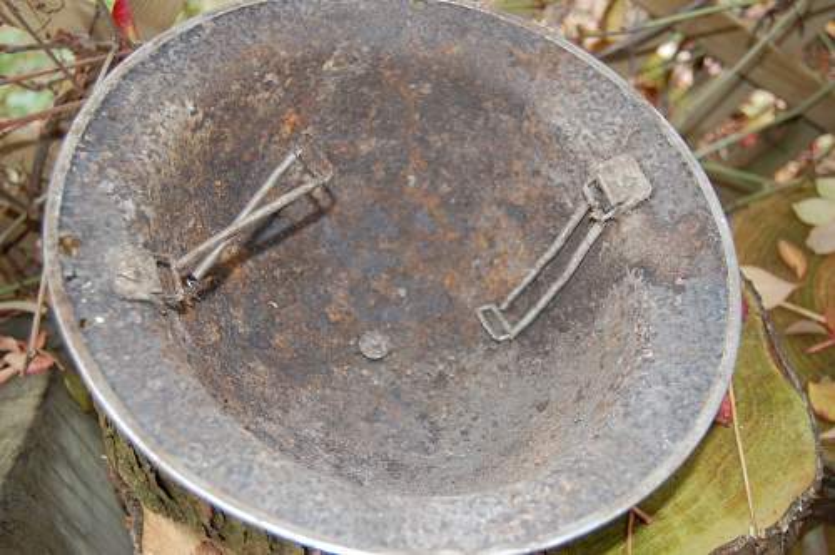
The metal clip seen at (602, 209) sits 0.582 m from the camera.
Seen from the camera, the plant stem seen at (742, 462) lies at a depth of 0.646 m.
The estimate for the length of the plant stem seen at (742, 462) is 0.075 m.
